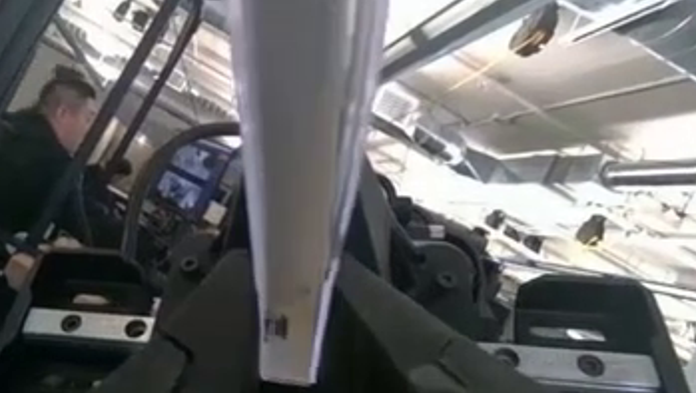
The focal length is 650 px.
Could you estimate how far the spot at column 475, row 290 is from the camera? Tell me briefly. Measured from the camera, the spot at column 475, row 290 is 179 mm away.
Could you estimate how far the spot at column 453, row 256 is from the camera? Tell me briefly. Measured from the camera, the spot at column 453, row 256 is 180 mm away.
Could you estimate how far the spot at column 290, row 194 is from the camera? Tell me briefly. Measured from the camera, the spot at column 290, row 194 is 71 mm away.
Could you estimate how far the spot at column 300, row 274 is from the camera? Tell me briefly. Measured from the camera, the spot at column 300, row 274 is 82 mm away.
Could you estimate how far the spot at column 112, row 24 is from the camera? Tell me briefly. Measured from the camera, the spot at column 112, row 24 is 3606 mm away.
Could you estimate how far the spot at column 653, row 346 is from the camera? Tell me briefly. Measured from the camera, the spot at column 653, row 346 is 186 mm away.
